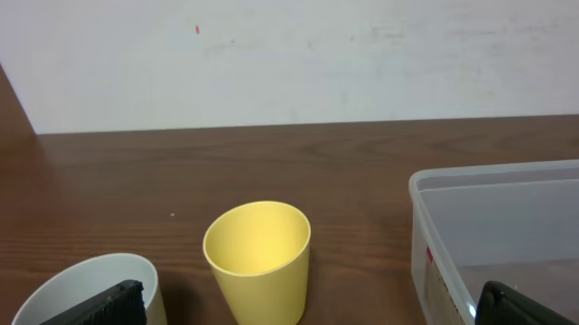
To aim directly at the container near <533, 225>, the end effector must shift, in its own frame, down.
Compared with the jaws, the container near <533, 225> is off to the right.
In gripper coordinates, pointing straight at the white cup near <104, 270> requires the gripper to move down.
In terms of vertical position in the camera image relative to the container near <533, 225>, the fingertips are further down.
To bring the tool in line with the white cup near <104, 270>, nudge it left.
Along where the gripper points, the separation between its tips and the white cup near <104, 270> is 12.5 cm.
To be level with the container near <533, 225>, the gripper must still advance 18.0 cm.
